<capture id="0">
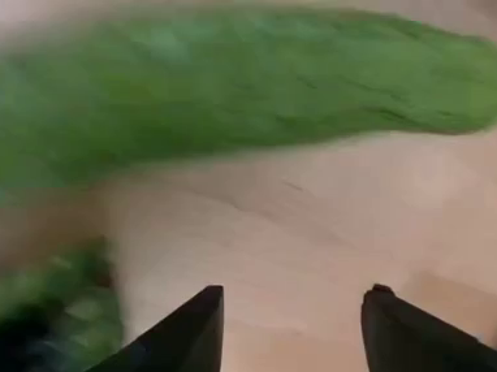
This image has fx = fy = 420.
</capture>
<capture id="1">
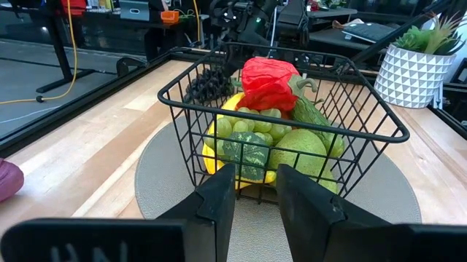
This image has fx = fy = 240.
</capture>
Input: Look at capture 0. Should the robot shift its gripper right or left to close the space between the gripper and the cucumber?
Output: left
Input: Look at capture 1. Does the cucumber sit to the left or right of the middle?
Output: right
